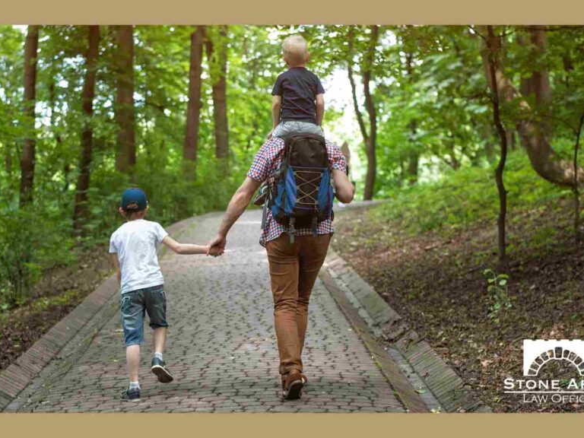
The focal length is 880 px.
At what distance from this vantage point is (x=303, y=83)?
21.4 ft

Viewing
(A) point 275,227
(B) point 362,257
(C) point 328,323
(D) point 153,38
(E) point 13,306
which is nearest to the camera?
(A) point 275,227

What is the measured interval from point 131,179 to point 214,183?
577cm

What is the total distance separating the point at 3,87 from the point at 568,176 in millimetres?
15370

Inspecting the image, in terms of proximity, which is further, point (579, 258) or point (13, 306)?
point (13, 306)

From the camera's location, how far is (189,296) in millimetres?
12159

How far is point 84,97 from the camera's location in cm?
2034

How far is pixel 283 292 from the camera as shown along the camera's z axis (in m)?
6.52

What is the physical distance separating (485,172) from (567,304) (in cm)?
1463

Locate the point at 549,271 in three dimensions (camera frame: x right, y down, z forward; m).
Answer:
(3.25, 0.66, 11.20)

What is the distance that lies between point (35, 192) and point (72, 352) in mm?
8419

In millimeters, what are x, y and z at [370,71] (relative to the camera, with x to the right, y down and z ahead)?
(1138, -2130, 12737)

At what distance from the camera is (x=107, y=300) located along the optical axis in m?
12.3

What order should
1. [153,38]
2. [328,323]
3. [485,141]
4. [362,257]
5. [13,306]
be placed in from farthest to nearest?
[485,141], [153,38], [362,257], [13,306], [328,323]

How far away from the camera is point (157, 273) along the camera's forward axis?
22.6ft

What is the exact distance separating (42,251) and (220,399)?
27.4 ft

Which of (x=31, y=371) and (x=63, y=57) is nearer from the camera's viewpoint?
(x=31, y=371)

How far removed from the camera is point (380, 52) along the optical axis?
12460 millimetres

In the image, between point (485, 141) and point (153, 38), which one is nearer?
point (153, 38)

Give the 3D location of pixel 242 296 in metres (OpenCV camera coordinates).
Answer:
(-0.68, 1.07, 11.98)

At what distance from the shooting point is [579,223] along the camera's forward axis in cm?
1263

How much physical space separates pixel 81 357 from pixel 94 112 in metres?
14.5

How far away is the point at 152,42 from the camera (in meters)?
27.7
